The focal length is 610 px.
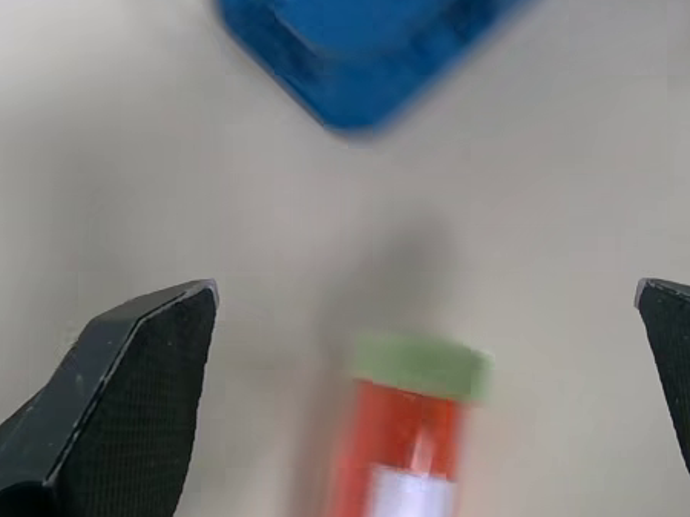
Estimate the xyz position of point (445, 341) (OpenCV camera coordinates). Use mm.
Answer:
(26, 22, 158)

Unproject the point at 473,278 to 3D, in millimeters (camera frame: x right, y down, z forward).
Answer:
(35, 5, 164)

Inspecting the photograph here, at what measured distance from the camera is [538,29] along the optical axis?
0.191 m

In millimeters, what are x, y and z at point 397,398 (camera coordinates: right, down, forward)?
(12, 31, 136)

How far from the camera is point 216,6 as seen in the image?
0.648 ft

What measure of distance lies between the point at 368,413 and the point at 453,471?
0.023 meters

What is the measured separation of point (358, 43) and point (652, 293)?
93 millimetres

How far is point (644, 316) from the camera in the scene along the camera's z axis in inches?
3.82

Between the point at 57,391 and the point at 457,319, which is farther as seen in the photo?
the point at 457,319

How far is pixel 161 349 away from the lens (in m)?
0.079

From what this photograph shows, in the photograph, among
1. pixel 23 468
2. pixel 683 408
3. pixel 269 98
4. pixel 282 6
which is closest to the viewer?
pixel 23 468

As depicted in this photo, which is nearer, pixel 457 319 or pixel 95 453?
pixel 95 453

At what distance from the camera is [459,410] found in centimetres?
13.6

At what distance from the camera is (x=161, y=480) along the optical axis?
76 millimetres

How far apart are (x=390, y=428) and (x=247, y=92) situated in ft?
0.372

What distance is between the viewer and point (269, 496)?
0.490 ft

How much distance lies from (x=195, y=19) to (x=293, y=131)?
0.175 feet

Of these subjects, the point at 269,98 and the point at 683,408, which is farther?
the point at 269,98

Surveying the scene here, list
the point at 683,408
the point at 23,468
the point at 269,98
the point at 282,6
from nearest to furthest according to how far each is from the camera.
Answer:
1. the point at 23,468
2. the point at 683,408
3. the point at 282,6
4. the point at 269,98

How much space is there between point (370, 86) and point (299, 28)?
3.2cm

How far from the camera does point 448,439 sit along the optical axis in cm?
13.4

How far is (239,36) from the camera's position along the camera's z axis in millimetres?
195
